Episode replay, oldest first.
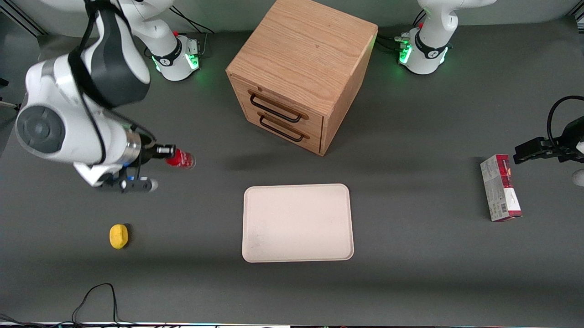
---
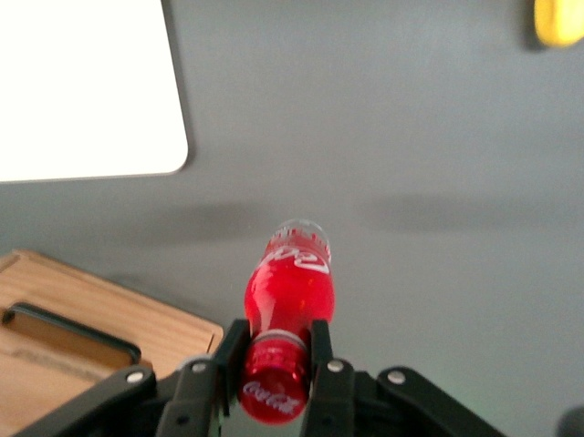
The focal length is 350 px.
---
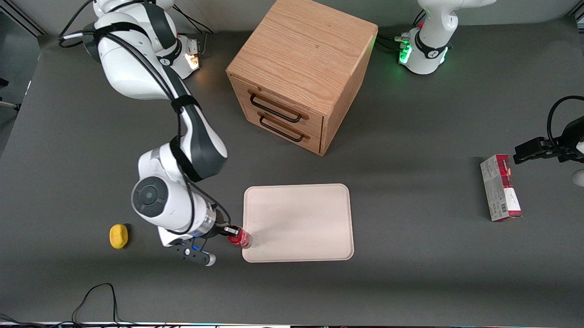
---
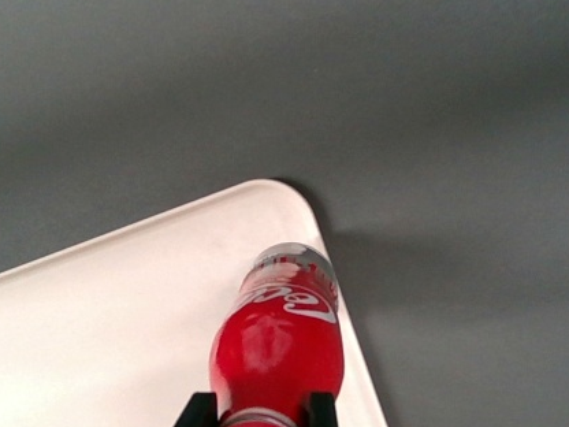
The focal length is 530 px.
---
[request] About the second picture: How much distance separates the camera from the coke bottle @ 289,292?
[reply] Maybe 171 millimetres.
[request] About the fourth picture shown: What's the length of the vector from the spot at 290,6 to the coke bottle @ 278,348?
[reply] 234 millimetres or so.
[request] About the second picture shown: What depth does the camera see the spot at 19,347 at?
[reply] Depth: 406 millimetres.
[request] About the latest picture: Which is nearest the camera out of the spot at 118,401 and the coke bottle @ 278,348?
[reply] the coke bottle @ 278,348
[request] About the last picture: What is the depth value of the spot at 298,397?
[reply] Close to 154 millimetres.
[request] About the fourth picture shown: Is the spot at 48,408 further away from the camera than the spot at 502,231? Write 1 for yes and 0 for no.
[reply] 1
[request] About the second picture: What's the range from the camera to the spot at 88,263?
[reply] It's 540 millimetres away.
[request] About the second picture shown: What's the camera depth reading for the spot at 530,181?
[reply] Approximately 479 millimetres.
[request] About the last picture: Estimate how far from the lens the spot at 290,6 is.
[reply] Looks like 329 millimetres.
